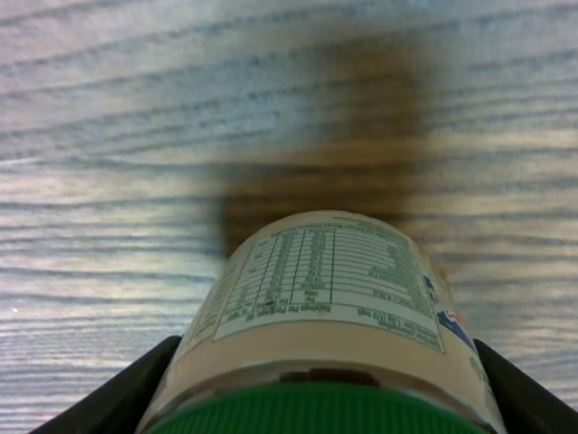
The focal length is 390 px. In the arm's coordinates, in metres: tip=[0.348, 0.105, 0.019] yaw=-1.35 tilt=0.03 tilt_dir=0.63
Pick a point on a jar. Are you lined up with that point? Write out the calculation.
Jar: at (325, 289)
Where the gripper would land: (330, 297)
Error right in the image ≈ 0.000 m
Error up in the image ≈ 0.028 m
Image right, in the arm's axes = (cos(yaw), sin(yaw)) = (cos(-1.35), sin(-1.35)) = (0.219, -0.976)
Image up, in the arm's axes = (-sin(yaw), cos(yaw)) = (0.976, 0.219)
Move = error right * image right + error up * image up = 0.000 * (0.219, -0.976) + 0.028 * (0.976, 0.219) = (0.027, 0.006) m
Target = tip + move = (0.348, 0.105) + (0.027, 0.006) = (0.375, 0.111) m
Distance to move = sqrt(0.027^2 + 0.006^2) = 0.028 m
Lined up (within 0.02 m)? 0.028 >= 0.02, so no
